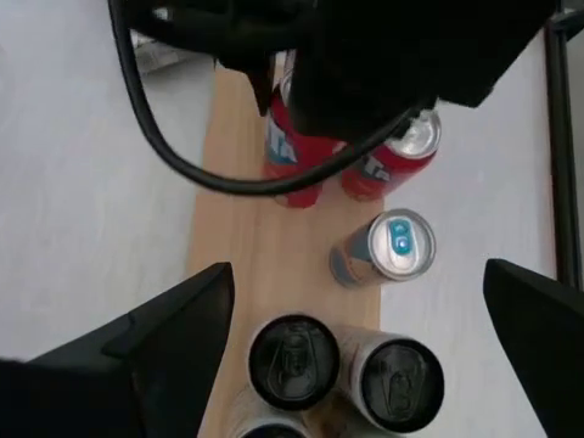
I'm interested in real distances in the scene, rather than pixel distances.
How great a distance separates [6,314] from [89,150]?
0.182m

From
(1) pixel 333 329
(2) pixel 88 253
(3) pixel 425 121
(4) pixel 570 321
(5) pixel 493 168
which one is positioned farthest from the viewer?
(5) pixel 493 168

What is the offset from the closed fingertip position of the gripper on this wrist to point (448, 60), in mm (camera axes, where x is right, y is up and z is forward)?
(32, 70, 15)

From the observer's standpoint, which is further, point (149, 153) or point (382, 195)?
point (149, 153)

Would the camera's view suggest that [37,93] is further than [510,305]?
Yes

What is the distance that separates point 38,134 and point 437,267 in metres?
0.468

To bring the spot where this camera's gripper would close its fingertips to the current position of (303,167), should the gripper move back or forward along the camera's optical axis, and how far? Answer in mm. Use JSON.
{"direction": "forward", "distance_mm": 197}

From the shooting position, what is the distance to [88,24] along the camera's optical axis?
18.50 inches

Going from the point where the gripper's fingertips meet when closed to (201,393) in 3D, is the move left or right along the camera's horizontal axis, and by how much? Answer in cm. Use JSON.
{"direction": "left", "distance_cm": 3.7}

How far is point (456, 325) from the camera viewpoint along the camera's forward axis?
1.462 feet

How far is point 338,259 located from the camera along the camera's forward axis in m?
0.360

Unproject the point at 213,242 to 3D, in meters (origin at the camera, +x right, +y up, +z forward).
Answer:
(-0.076, -0.023, 0.392)

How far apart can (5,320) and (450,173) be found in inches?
20.09

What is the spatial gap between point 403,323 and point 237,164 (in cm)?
25.3

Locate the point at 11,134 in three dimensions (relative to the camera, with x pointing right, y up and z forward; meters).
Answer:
(-0.295, 0.089, 0.435)

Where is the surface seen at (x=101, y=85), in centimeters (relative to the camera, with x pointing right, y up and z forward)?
(-21.3, 15.0, 45.7)

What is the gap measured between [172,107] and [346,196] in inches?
8.88

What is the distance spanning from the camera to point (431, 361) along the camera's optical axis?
0.236 m

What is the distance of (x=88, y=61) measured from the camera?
461mm

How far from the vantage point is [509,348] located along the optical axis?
0.093 m

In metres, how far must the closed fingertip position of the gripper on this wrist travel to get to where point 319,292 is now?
0.290

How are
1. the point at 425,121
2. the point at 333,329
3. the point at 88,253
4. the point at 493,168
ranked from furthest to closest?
the point at 493,168 > the point at 88,253 > the point at 333,329 > the point at 425,121

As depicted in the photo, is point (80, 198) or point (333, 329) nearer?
point (333, 329)

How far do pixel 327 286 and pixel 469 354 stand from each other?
0.197m

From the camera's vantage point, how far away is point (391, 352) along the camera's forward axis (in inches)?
9.28

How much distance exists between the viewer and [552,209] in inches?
19.47

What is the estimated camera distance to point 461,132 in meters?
0.501
